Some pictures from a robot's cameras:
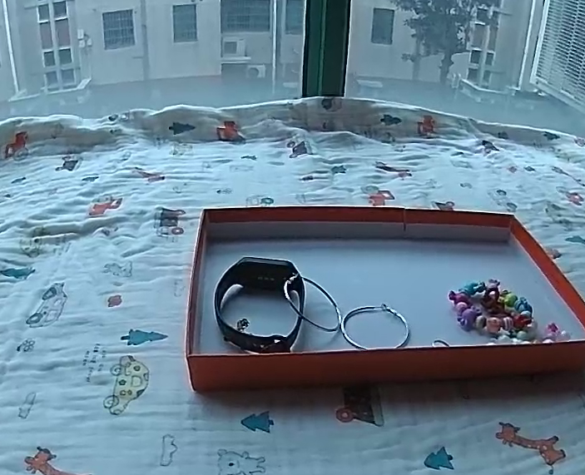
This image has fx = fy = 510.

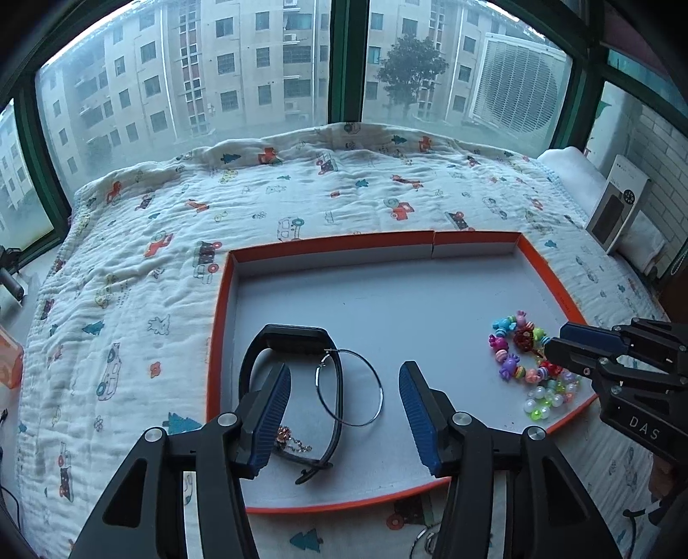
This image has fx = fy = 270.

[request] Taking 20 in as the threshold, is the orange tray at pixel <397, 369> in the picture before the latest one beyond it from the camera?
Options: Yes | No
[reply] No
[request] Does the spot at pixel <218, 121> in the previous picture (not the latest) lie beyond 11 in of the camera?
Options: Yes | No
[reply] Yes
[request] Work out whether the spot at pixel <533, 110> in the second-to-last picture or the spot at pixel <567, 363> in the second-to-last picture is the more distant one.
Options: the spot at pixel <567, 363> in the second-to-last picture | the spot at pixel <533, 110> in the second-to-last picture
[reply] the spot at pixel <533, 110> in the second-to-last picture
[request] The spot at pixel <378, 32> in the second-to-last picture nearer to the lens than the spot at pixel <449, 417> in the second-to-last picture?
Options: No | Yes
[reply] No
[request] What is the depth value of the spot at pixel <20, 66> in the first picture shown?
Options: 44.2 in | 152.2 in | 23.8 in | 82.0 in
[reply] 23.8 in
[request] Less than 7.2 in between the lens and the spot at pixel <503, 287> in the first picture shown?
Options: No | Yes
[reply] No
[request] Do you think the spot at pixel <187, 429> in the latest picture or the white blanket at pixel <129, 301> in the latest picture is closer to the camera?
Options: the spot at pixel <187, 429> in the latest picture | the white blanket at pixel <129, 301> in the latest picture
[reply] the spot at pixel <187, 429> in the latest picture
